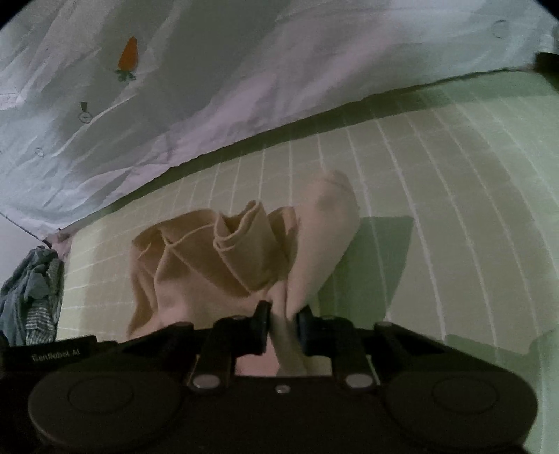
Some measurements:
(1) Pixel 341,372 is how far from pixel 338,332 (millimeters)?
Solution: 27
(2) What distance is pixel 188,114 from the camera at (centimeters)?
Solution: 31.0
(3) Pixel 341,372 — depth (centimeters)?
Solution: 5.8
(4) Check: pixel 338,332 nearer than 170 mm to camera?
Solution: yep
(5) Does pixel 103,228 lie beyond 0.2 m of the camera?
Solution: yep
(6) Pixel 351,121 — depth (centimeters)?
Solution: 27.6
